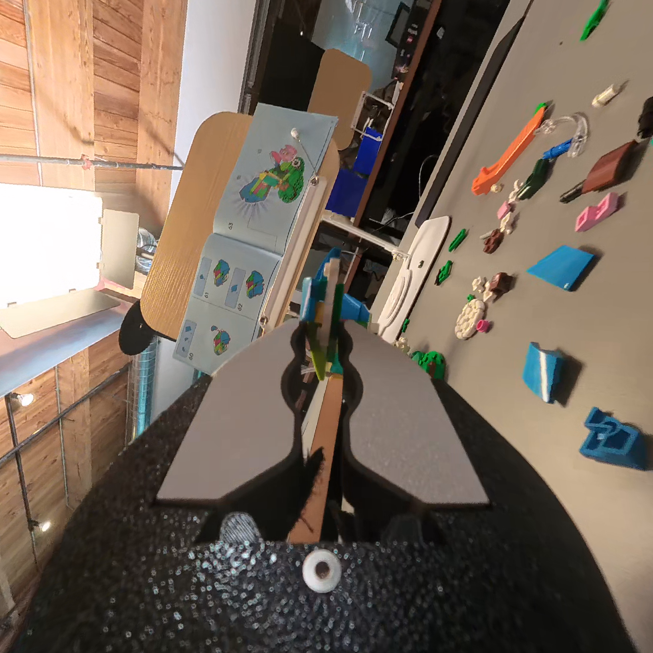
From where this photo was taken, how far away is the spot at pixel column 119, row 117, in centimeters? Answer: About 333.7cm.
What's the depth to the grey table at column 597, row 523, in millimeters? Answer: It's about 92mm away.
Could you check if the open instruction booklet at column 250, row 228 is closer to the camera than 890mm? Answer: yes
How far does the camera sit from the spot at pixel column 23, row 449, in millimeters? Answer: Around 3460mm.
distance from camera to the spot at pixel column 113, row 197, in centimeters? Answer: About 357.4cm from the camera.
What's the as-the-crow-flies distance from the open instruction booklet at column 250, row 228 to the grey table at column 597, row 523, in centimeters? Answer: 44.9cm
